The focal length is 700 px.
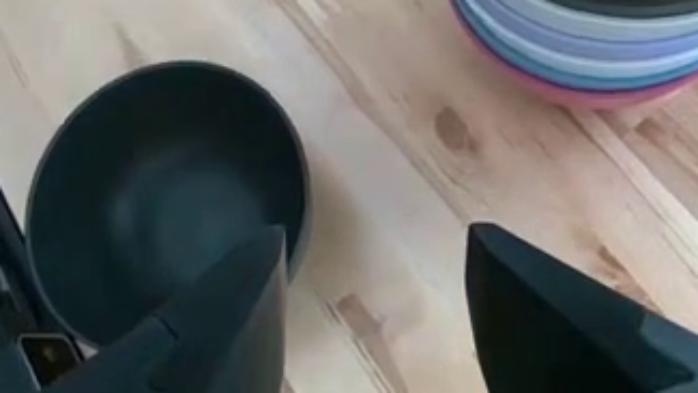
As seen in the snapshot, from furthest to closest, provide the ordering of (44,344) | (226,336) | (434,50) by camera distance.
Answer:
(434,50) > (44,344) > (226,336)

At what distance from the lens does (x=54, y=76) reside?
46.5 cm

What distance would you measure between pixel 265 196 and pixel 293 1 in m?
0.140

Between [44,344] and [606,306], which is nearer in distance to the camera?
[606,306]

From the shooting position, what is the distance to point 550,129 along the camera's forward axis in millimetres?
389

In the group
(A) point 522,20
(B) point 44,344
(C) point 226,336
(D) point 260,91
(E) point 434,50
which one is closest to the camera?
(C) point 226,336

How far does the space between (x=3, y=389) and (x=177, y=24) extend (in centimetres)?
24.3

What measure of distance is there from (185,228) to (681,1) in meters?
0.275

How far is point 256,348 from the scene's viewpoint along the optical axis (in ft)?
0.262

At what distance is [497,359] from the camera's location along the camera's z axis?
0.313 feet

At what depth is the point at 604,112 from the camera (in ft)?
1.267

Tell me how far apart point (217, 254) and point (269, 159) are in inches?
2.43

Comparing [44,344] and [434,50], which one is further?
[434,50]

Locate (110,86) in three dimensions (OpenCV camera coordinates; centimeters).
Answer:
(-13.1, -6.0, 37.2)

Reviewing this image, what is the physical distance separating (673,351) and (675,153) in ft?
1.109

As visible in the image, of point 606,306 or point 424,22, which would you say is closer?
point 606,306

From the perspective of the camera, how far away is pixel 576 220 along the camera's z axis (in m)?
0.375

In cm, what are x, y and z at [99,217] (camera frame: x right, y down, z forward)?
(-14.1, 1.2, 38.9)

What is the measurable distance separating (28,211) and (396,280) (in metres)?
0.198

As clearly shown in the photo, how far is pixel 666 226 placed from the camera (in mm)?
366

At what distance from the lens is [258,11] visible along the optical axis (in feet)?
1.458

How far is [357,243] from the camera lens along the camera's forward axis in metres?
0.396

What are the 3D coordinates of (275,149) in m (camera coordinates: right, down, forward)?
(-0.038, -0.025, 0.364)
